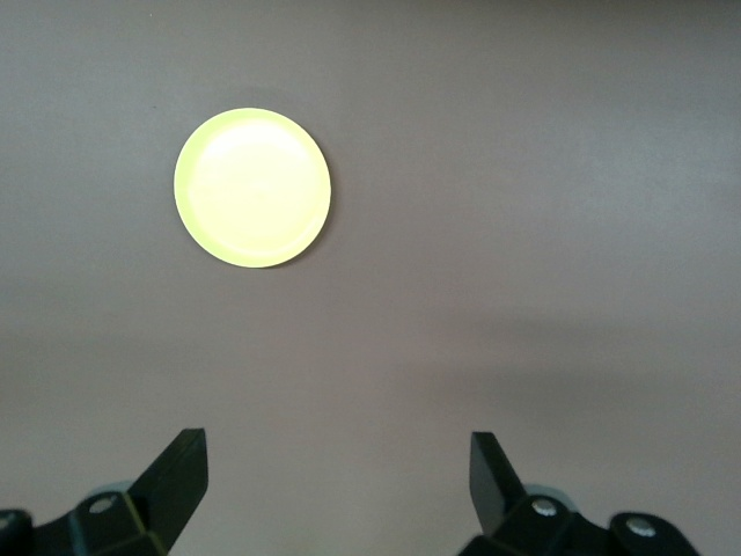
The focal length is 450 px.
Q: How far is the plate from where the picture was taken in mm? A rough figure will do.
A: Approximately 536mm.
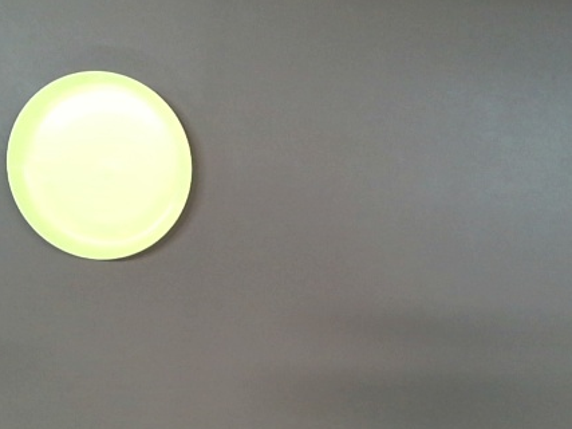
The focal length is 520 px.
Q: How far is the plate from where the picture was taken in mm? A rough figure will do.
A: Approximately 522mm.
